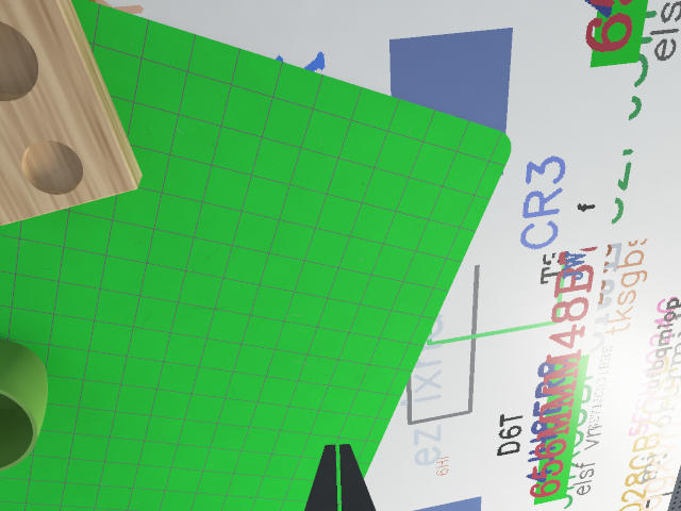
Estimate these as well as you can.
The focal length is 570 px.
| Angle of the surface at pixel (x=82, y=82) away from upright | 90 deg |
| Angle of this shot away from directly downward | 29 deg |
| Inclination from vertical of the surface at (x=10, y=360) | 8 deg |
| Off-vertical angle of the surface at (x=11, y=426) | 11 deg |
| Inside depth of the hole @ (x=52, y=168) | 0.5 cm |
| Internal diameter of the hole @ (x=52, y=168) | 1.9 cm |
